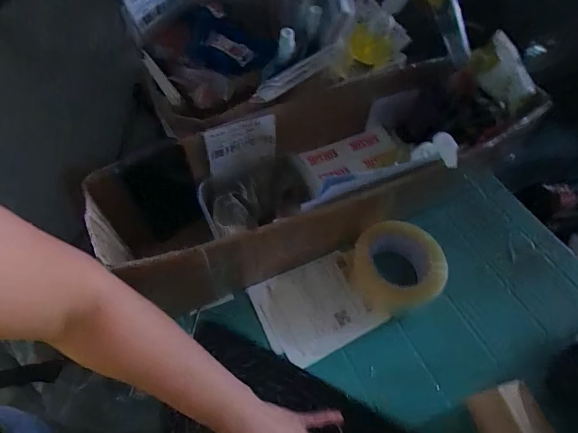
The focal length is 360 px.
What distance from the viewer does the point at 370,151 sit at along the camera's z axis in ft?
1.95

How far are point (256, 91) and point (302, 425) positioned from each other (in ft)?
1.33

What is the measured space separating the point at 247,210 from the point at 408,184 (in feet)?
0.73

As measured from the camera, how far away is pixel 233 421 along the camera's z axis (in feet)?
1.11

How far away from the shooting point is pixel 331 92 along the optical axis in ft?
1.82

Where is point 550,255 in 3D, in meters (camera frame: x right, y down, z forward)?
(0.396, 0.059, 0.540)

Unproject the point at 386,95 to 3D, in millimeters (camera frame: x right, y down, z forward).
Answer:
(158, -196, 580)

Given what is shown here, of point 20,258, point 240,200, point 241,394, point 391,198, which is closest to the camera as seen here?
point 20,258

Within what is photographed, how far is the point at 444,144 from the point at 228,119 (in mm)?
275

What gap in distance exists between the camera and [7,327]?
259 mm

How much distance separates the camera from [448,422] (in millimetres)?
392

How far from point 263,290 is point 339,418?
181mm

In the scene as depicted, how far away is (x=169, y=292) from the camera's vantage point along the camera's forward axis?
0.45m

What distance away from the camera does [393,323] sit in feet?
1.59

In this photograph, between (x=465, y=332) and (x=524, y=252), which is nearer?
(x=465, y=332)

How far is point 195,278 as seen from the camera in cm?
42.7

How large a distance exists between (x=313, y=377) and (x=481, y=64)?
0.50 metres

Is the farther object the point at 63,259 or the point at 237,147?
the point at 237,147

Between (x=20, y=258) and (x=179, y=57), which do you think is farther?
(x=179, y=57)

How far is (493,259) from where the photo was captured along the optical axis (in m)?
0.53

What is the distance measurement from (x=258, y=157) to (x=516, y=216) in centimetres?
40.9

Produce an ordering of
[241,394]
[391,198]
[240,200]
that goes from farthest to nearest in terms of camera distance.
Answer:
[240,200] > [391,198] > [241,394]

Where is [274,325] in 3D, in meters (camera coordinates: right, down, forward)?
(-0.020, 0.146, 0.474)
